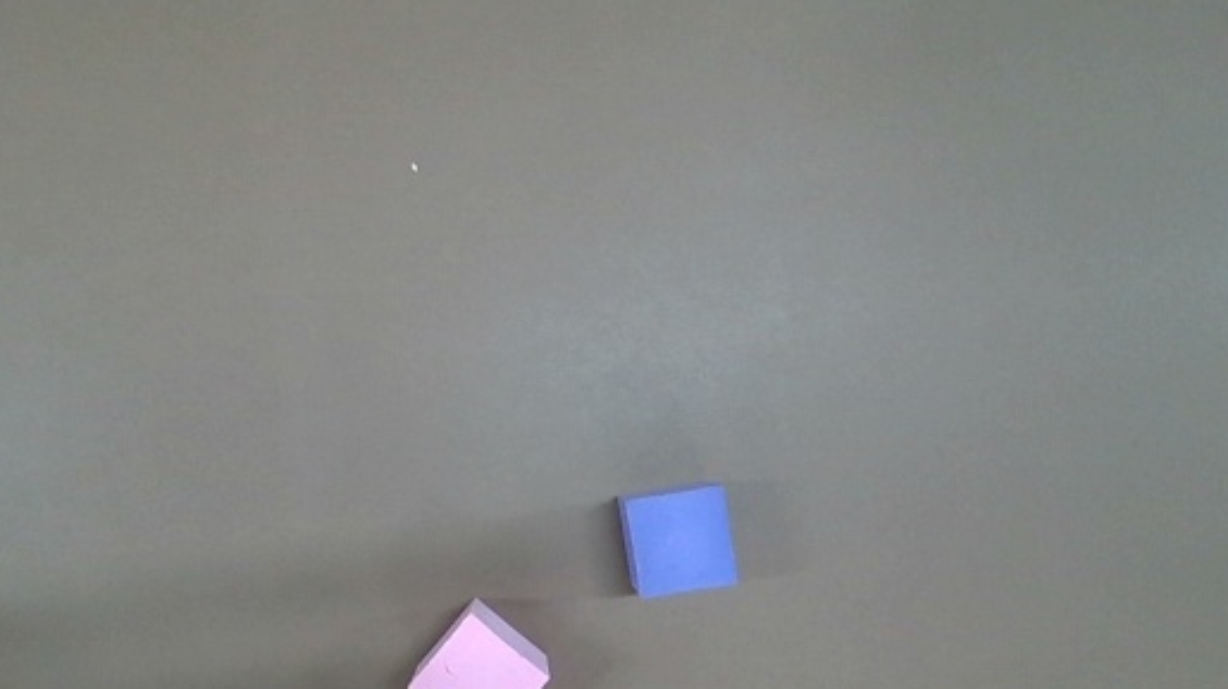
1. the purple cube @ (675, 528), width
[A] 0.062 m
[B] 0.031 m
[A]
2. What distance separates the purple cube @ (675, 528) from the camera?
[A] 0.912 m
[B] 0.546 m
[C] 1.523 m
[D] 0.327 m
[B]
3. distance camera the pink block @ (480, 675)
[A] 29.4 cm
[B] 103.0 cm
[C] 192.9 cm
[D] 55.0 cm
[D]
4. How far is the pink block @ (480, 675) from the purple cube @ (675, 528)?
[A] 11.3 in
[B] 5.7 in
[B]
